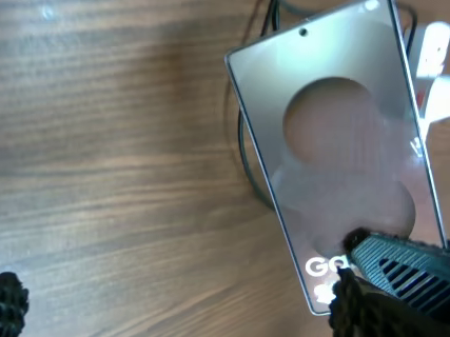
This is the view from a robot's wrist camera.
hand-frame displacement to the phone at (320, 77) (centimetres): right: 6.8, up: 3.9, forward: 9.7
